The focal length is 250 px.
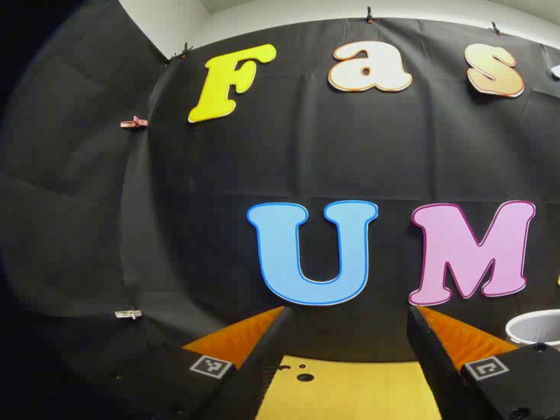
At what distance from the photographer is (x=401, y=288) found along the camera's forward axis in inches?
18.66

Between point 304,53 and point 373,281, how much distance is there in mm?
682

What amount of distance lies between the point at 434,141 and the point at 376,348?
0.60 metres

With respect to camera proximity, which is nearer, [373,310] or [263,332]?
[263,332]

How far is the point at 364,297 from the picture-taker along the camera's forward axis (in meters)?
0.50

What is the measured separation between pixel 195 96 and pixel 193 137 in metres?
0.16

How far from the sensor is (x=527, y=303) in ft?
1.12

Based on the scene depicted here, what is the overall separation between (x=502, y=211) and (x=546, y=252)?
0.714ft

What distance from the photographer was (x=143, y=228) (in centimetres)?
68.2

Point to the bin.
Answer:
[548,330]

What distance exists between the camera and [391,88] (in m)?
0.45

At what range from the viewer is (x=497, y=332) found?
37.9cm

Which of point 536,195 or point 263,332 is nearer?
point 263,332

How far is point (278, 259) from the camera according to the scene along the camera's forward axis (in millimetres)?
554

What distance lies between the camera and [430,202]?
0.44 m

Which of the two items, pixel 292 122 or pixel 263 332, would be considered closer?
pixel 263 332

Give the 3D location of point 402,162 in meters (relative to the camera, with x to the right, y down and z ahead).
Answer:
(0.256, -0.115, 0.456)

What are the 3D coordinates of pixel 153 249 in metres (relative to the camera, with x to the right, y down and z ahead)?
(-0.403, 0.137, 0.679)
